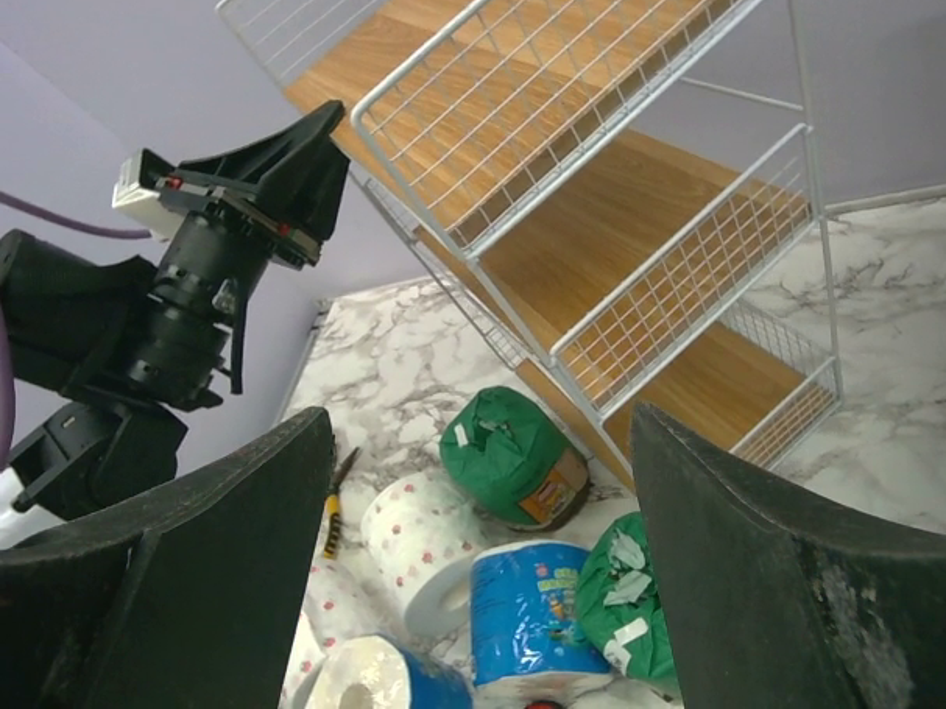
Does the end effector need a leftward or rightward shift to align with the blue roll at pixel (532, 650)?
right

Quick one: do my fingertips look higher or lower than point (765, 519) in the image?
higher

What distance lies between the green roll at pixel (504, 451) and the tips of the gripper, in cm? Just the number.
40.2

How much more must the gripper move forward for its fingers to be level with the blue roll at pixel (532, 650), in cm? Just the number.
3.3

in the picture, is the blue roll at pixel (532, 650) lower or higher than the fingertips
lower

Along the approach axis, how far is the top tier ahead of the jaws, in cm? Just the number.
17.4

